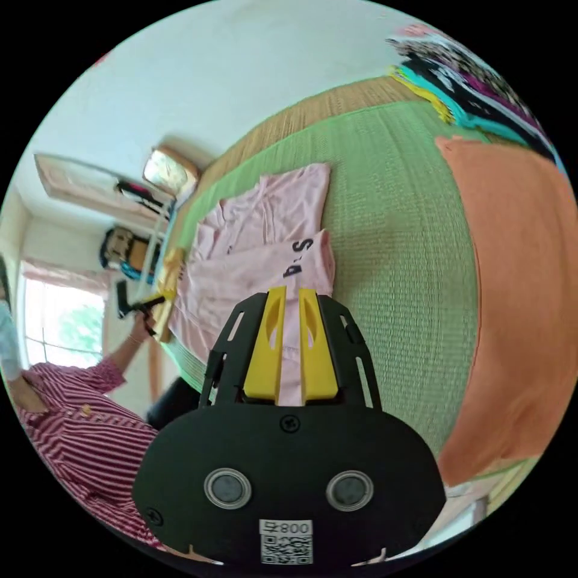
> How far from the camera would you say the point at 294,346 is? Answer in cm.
29.7
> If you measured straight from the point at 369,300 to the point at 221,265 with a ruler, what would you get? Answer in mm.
448
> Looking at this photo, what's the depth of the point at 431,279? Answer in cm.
20.4
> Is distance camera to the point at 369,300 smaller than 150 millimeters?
No.
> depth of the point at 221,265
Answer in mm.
515
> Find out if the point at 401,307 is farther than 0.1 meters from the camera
Yes.
